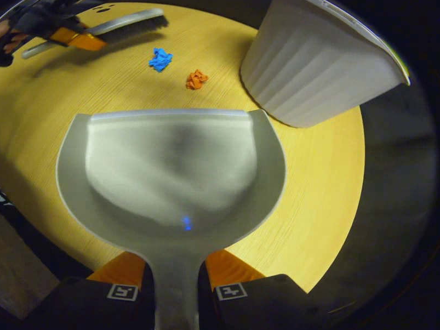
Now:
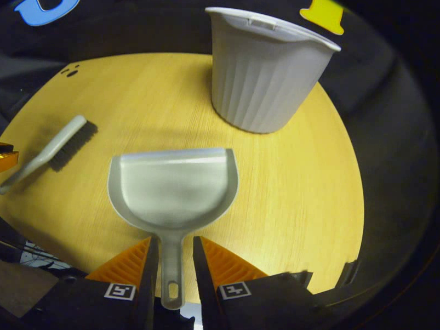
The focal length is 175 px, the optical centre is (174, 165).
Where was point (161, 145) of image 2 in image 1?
[147, 105]
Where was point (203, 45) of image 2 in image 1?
[252, 17]
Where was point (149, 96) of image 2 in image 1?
[164, 45]
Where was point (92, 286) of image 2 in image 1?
on the gripper
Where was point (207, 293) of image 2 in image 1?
on the gripper
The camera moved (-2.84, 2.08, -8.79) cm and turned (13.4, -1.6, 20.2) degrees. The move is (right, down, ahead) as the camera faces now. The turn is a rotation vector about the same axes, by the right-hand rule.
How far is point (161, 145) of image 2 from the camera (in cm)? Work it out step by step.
Same point in image 1: (147, 105)
Lens distortion: too large to triangulate
Depth by eye ≈ 34.4 cm
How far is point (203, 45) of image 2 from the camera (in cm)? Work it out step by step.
Same point in image 1: (252, 17)
Lens distortion: too large to triangulate
Depth by eye ≈ 48.0 cm
